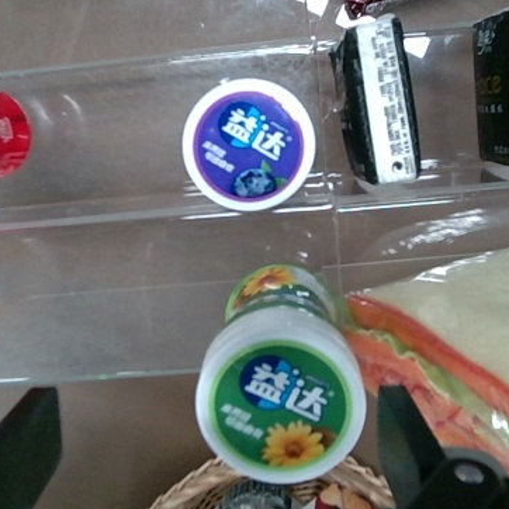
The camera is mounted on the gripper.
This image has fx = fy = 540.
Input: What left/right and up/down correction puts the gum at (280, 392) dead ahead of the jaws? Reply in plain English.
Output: To face the gum at (280, 392) head-on, the hand should translate 0.017m right and 0.009m down.
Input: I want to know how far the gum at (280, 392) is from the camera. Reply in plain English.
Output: From where the picture was taken, the gum at (280, 392) is about 0.172m away.
